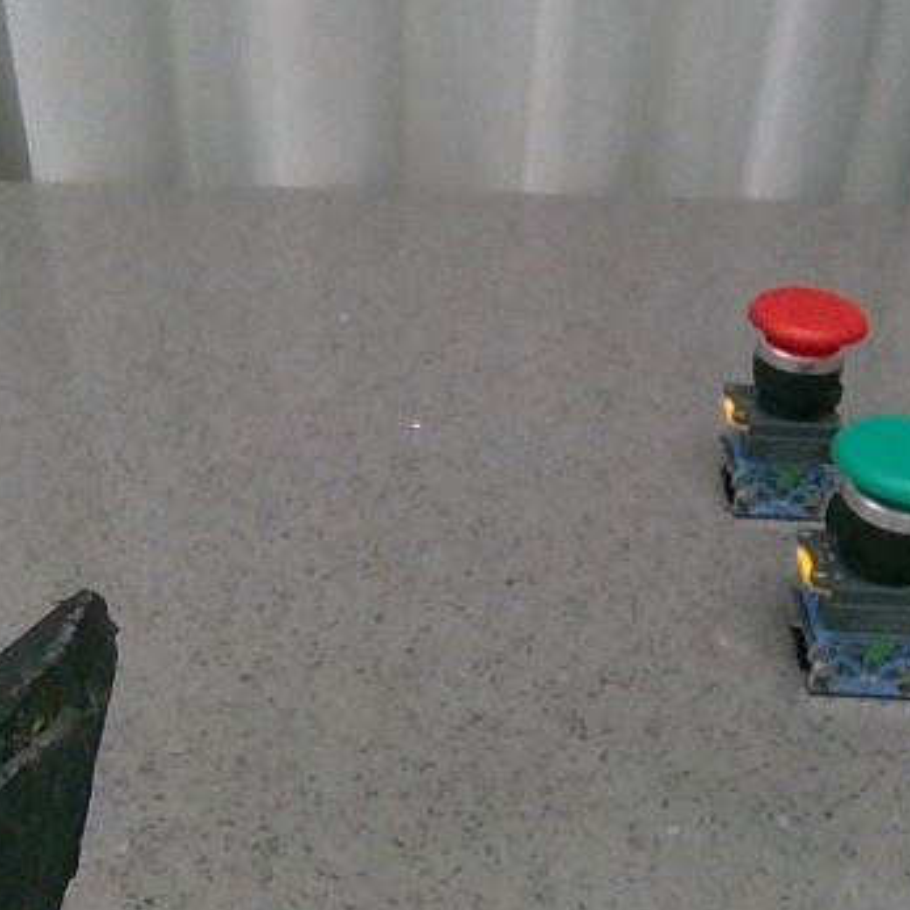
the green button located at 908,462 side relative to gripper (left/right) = Right.
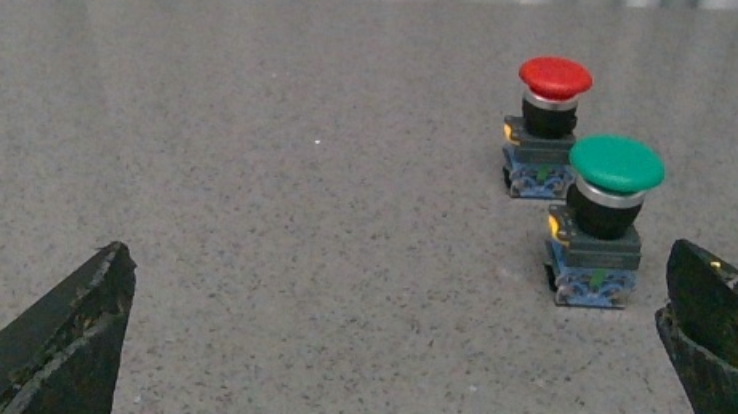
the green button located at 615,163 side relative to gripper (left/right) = Right.
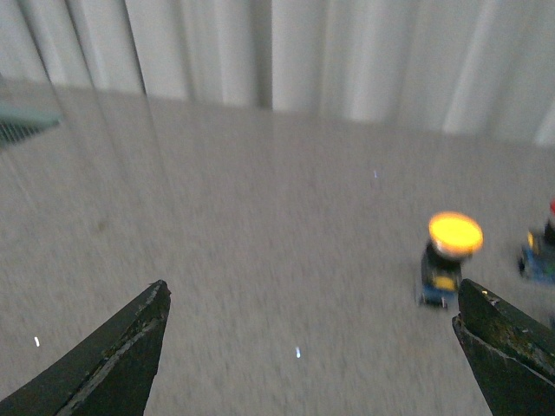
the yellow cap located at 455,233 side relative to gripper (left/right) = Right.
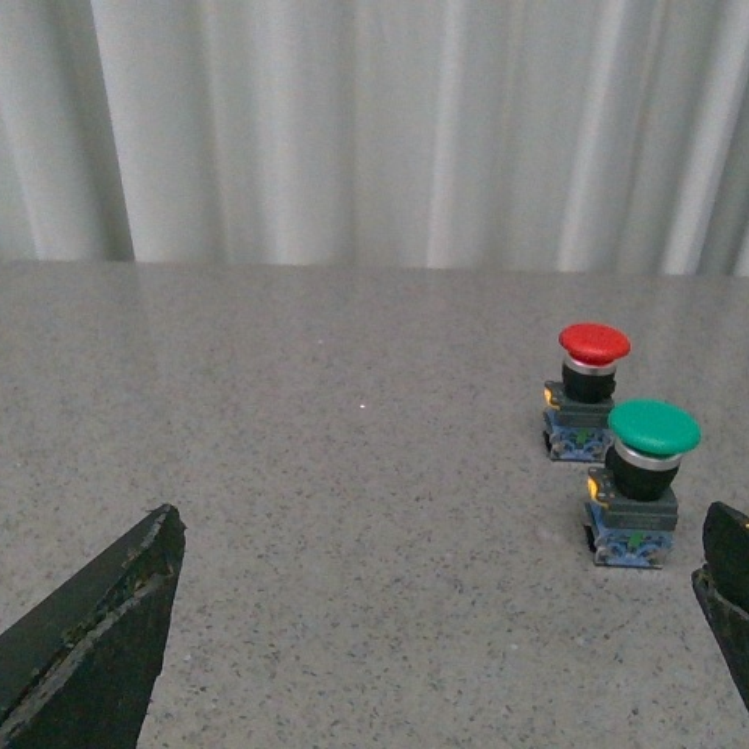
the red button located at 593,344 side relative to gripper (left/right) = Right.
